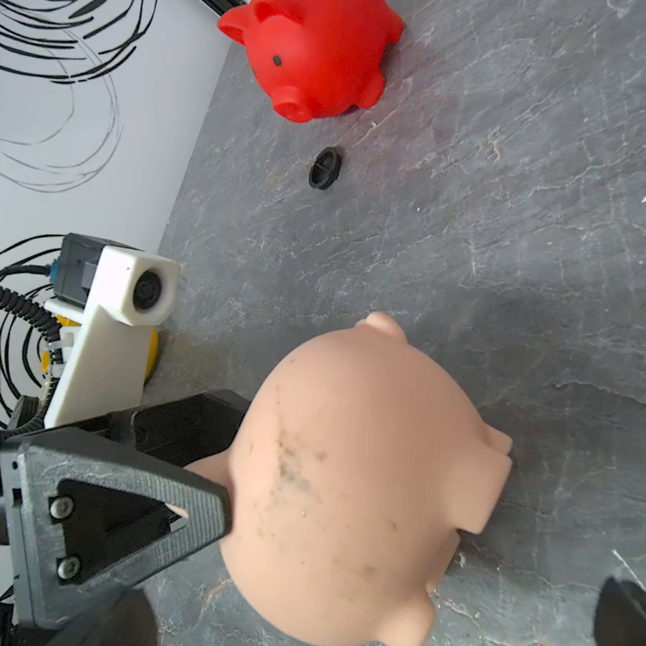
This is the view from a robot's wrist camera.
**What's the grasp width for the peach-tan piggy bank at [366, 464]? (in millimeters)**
about 99 mm

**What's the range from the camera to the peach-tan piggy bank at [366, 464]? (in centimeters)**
about 14.8 cm

